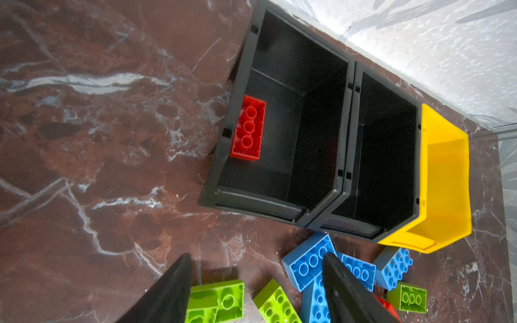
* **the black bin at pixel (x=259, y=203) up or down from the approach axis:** down
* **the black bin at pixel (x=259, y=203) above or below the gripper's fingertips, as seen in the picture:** above
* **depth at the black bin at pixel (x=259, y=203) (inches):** 7
